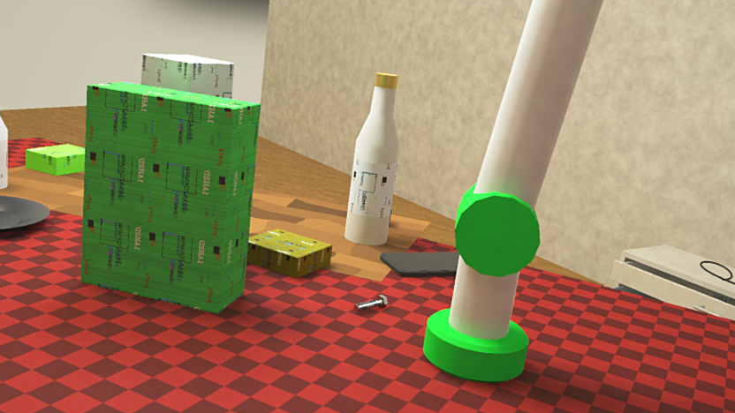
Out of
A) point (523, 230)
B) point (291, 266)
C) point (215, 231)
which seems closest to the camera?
point (523, 230)

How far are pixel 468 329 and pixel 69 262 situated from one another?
1.463 feet

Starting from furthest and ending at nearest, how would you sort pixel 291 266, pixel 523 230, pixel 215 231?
pixel 291 266 → pixel 215 231 → pixel 523 230

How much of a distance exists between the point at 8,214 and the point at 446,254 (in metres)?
0.568

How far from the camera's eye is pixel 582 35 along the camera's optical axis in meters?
0.588

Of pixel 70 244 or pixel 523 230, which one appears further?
pixel 70 244

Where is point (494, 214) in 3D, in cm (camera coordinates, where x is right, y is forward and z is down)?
(10.7, 61.4, 0.7)

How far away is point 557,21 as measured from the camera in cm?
58.3

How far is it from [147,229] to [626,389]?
0.481 m

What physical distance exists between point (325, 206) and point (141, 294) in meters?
0.481

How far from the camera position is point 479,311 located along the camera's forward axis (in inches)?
25.51

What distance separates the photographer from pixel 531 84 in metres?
0.599

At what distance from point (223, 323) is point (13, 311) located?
19.0 cm

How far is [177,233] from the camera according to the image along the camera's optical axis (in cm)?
70.8

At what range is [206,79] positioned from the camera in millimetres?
789

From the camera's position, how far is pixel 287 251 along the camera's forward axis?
849 mm

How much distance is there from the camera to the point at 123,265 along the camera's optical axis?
28.78 inches

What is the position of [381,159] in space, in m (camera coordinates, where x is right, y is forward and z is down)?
(0.018, 0.972, -0.063)

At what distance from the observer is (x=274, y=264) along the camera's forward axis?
2.788 ft

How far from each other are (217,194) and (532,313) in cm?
38.2

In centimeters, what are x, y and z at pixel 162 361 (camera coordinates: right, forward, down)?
(-17.2, 60.9, 13.0)

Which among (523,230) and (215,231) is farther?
(215,231)
